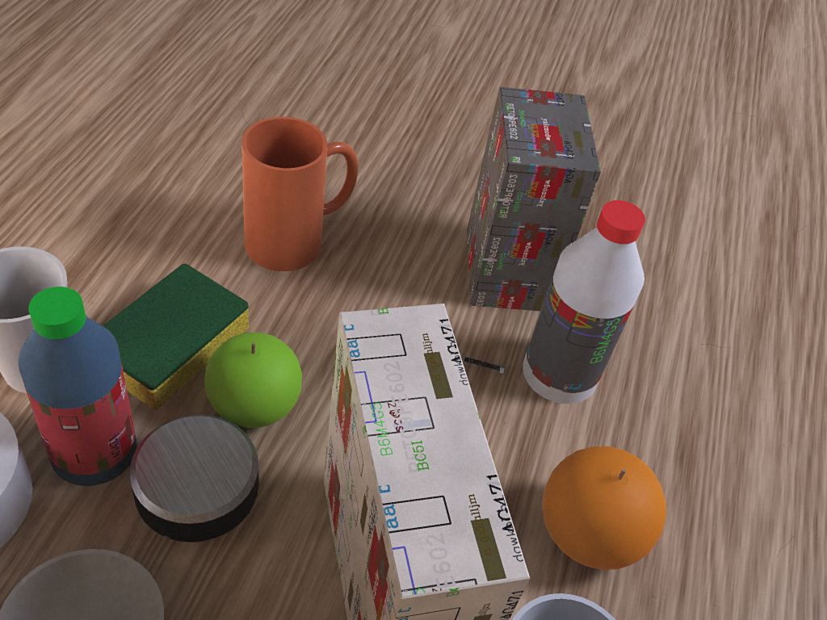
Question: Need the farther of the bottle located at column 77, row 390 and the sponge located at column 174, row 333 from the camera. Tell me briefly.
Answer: Farther: the sponge

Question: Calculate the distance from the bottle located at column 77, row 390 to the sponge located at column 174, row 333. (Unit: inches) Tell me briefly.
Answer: About 5.6 inches, straight-line.

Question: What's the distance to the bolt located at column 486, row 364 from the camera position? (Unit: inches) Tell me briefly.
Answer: Roughly 29.1 inches.

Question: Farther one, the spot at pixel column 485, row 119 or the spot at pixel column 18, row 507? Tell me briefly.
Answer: The spot at pixel column 485, row 119 sits farther back.

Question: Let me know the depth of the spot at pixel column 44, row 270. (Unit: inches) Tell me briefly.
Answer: I'd estimate 25.6 inches.

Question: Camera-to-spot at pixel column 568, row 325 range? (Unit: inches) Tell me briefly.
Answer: Maybe 26.2 inches.

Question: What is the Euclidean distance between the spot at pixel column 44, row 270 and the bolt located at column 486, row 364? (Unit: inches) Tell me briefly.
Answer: roughly 13.5 inches

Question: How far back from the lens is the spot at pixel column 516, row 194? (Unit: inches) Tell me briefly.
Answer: Estimated at 27.1 inches.

